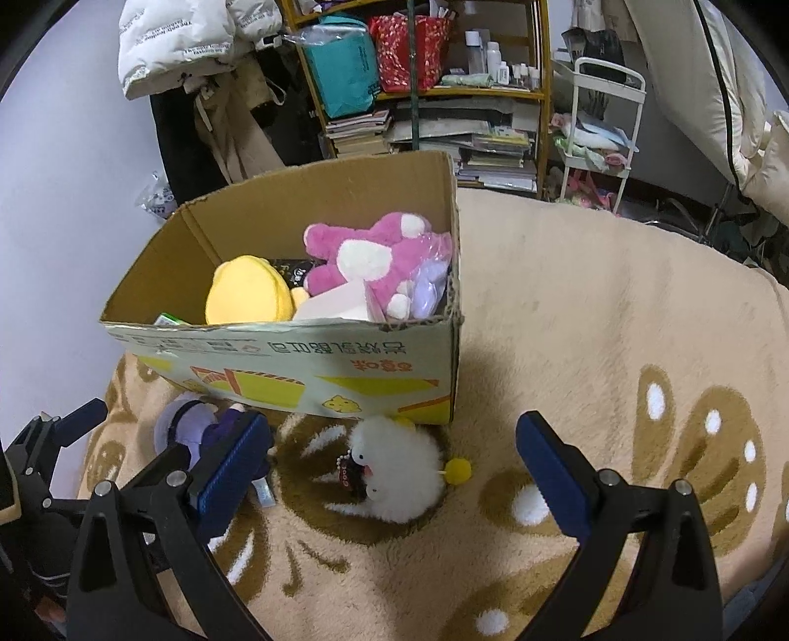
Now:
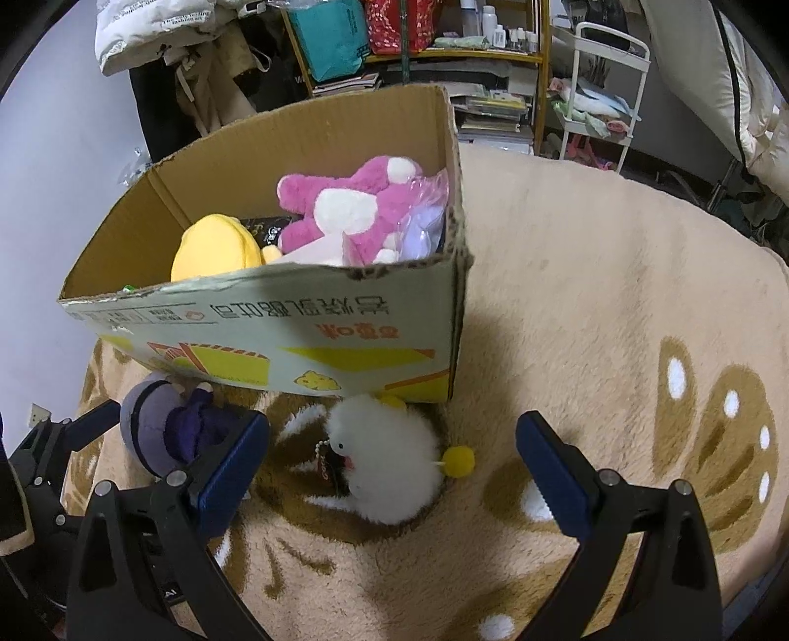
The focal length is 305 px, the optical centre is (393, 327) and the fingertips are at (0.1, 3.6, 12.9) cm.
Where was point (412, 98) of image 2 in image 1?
[423, 162]
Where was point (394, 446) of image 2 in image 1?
[404, 456]
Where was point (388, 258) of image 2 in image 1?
[401, 302]
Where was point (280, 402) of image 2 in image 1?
[305, 423]
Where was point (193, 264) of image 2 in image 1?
[230, 299]
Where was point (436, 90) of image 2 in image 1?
[443, 155]
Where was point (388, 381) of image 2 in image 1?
[401, 405]
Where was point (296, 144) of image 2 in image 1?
[321, 196]
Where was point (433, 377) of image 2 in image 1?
[437, 402]
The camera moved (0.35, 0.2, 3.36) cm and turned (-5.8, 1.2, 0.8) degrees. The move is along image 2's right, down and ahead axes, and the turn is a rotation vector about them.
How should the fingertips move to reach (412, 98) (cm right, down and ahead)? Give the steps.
In image 1: (423, 162)
Lens distortion: too large to triangulate
Estimated depth ≈ 13.9 cm
Right of the camera ≈ 1.1 cm
Down from the camera ≈ -13.2 cm
From the fingertips = (right, down, depth) - fingertips = (1.1, -13.2, 13.9) - (0.1, 3.6, 12.9) = (1.0, -16.8, 1.0) cm
Between the fingers? no
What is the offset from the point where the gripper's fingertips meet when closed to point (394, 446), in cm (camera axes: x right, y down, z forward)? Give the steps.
In image 1: (404, 456)
Lens distortion: too large to triangulate
Estimated depth ≈ 12.1 cm
Right of the camera ≈ 0.0 cm
Down from the camera ≈ 5.0 cm
From the fingertips = (right, down, depth) - fingertips = (0.0, 5.0, 12.1) - (0.1, 3.6, 12.9) = (-0.1, 1.4, -0.8) cm
Between the fingers? maybe
